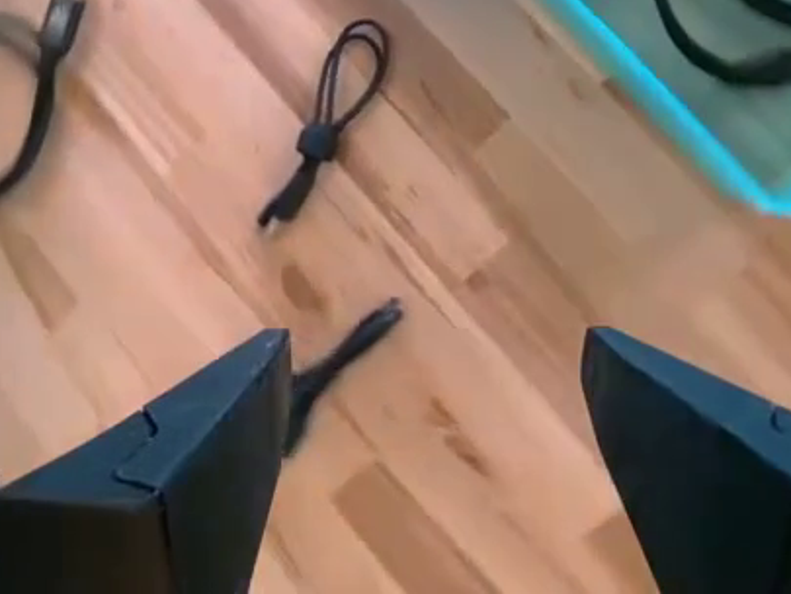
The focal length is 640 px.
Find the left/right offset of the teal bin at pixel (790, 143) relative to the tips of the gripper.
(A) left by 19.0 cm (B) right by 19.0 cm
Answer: (B) right by 19.0 cm
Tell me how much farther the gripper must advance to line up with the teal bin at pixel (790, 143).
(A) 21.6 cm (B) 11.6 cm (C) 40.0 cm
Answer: (A) 21.6 cm
